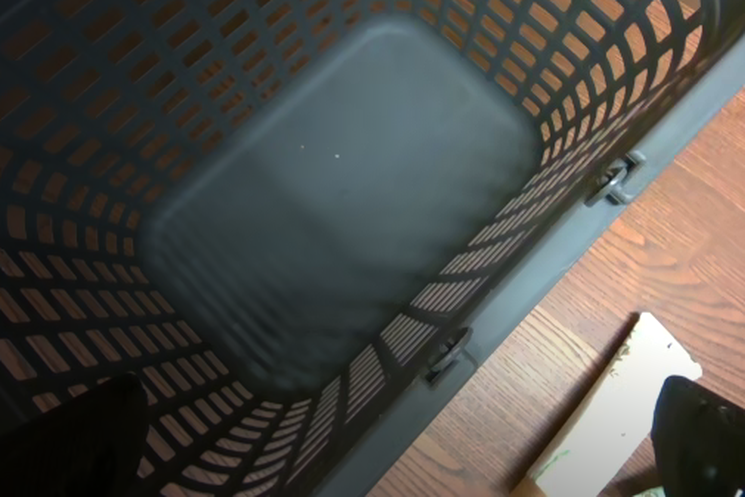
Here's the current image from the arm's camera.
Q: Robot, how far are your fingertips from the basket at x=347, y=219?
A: 35.0 cm
